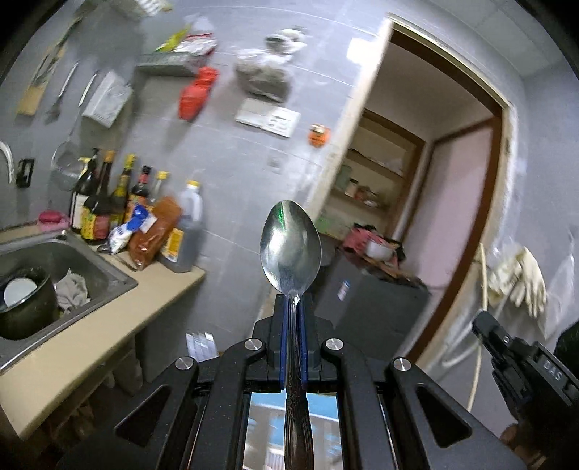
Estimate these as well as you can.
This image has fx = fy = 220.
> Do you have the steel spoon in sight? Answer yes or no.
yes
